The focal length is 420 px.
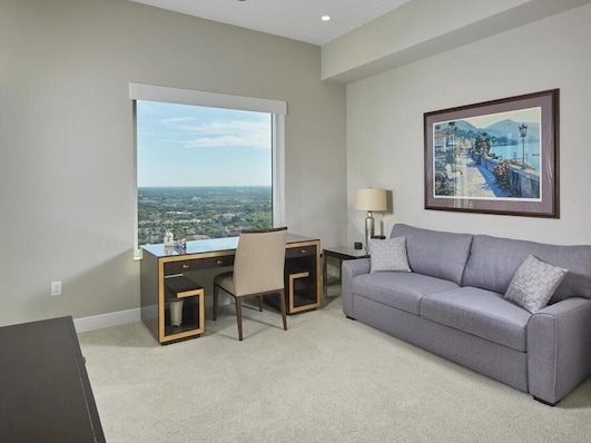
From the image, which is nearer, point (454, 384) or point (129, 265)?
point (454, 384)

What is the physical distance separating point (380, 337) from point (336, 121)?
8.92 feet

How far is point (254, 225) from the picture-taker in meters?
4.60

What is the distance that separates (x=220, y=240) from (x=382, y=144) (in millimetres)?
2073

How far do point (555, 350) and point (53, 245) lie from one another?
3642mm

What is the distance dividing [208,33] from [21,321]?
305 centimetres

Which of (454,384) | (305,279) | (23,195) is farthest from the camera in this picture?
(305,279)

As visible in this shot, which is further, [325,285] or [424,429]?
[325,285]

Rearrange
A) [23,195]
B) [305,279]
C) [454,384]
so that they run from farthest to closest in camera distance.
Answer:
1. [305,279]
2. [23,195]
3. [454,384]

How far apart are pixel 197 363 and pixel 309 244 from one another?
1.62m

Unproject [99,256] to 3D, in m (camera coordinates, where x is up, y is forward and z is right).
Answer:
(-0.31, 3.63, -1.71)

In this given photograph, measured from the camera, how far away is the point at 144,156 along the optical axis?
154 inches

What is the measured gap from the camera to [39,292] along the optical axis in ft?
11.1

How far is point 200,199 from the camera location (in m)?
4.25

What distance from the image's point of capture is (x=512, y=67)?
3.37 m

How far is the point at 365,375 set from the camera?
2.71 meters

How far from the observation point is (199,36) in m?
4.04

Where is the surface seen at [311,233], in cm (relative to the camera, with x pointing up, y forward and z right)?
(-14, 488, 18)

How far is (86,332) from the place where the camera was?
11.6 ft

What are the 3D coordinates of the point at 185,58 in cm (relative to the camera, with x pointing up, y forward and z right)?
(154, 396, -104)

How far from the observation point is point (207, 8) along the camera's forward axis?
150 inches

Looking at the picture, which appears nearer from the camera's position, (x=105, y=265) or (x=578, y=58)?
(x=578, y=58)

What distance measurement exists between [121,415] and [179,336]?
1.09 m
